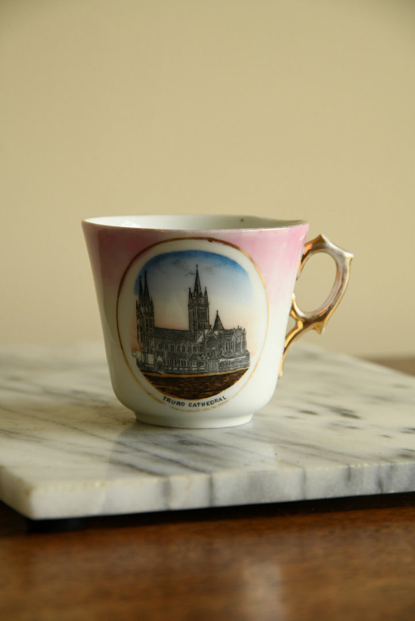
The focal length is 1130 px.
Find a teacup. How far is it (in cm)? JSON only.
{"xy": [201, 310], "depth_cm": 37.1}
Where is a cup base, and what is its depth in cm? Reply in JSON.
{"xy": [193, 420], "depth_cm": 38.7}
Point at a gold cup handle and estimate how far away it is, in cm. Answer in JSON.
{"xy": [330, 302], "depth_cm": 41.2}
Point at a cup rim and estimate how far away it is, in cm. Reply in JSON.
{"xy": [192, 223], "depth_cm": 43.5}
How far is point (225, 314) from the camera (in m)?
0.374
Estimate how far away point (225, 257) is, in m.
0.370
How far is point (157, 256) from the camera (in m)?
0.368
